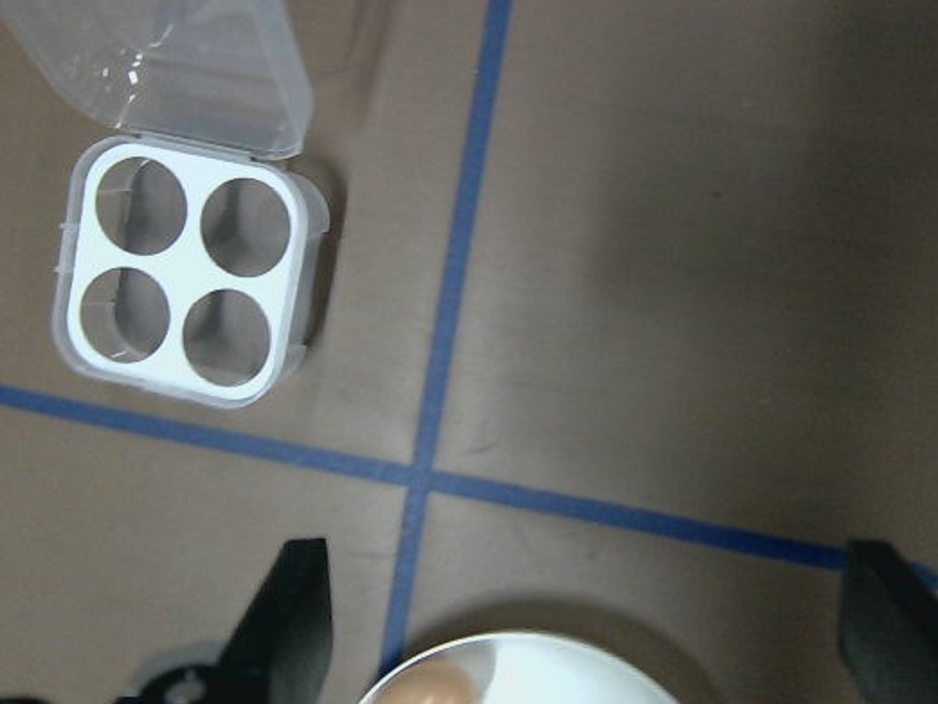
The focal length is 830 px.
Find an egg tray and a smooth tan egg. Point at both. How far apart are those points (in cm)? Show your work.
Egg tray: pixel (191, 242), depth: about 34.4 cm
Smooth tan egg: pixel (431, 692), depth: about 36.0 cm
Gap in the image plane: about 21.7 cm
Depth gap = 36.0 - 34.4 = 1.6 cm
Straight-line distance = sqrt(gap in the image plane^2 + depth gap^2) = sqrt(21.7^2 + 1.6^2) = 21.8 cm
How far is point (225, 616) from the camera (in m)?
0.392
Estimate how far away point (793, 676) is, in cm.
35.6
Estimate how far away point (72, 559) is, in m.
0.400
